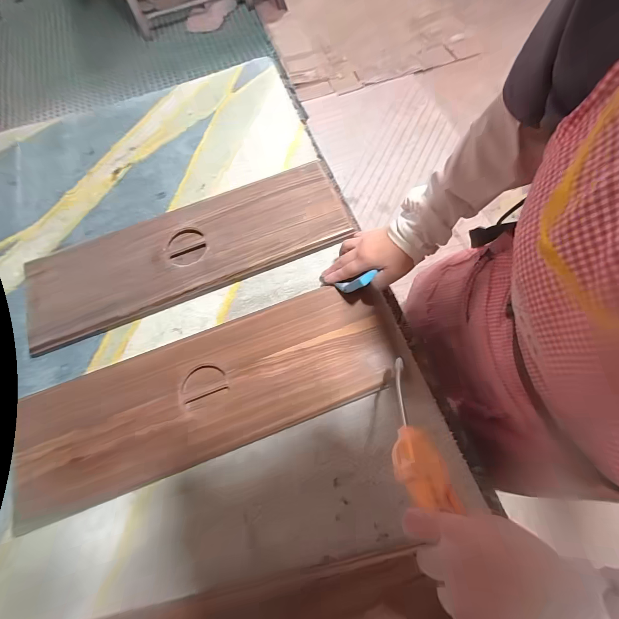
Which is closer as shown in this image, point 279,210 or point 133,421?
point 133,421

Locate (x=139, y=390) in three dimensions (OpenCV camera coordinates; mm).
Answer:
(-245, 116, 427)

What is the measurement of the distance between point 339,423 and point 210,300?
11.12 inches

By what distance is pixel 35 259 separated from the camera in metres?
0.52

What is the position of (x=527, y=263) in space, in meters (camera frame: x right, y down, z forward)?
(0.181, -0.038, 0.246)

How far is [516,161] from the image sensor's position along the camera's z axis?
1.011 ft

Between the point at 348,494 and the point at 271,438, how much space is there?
12.6 cm

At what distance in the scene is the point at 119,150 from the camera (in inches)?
24.11

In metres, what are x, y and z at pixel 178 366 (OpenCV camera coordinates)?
(-0.194, 0.085, 0.438)

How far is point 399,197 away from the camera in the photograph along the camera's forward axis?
1.44 meters

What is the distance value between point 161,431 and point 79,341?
0.22 meters

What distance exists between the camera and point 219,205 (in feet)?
1.74

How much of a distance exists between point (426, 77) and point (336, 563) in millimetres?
2193

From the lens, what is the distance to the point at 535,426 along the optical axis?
1.096 feet

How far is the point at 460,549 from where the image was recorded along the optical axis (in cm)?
21.6

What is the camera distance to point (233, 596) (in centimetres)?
34.5

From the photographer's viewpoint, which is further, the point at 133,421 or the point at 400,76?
the point at 400,76

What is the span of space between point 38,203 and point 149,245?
282mm

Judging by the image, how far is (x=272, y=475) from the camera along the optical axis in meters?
0.40

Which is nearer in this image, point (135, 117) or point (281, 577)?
point (281, 577)

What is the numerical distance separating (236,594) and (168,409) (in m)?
0.23

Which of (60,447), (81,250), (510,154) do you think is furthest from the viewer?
(81,250)

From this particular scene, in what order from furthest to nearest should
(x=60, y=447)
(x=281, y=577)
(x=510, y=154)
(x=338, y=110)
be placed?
(x=338, y=110) → (x=60, y=447) → (x=281, y=577) → (x=510, y=154)
